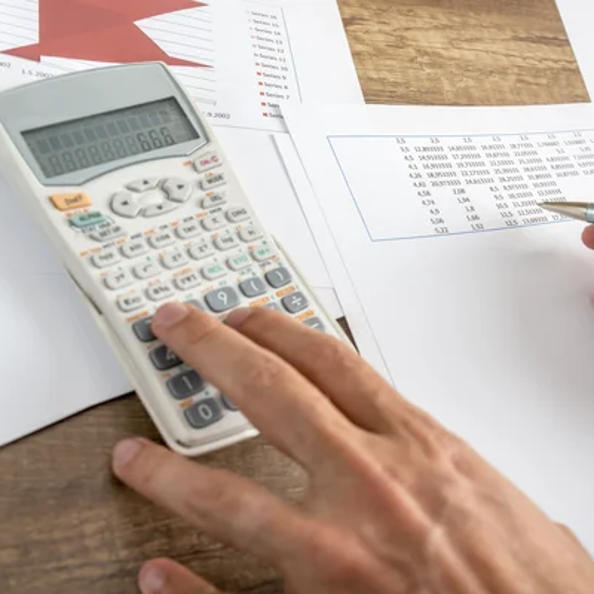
Q: Guess how far the white calculator near <146, 226> is from the lens. Report lengths in cm.
A: 41.9 cm
Q: how far the surface at <31, 477> from the calculator display screen near <109, 137>
Report lengths in cm.
A: 12.7 cm
Q: So how far away from us is the calculator display screen in this picture in cm?
A: 43.1 cm
Q: The surface at <31, 477> — depth in cm?
A: 38.4 cm
Q: Let me know the depth of the surface at <413, 91>. Report lengths in cm.
A: 54.6 cm
Q: Depth of the surface at <318, 57> from the viewer in cm?
A: 53.1 cm
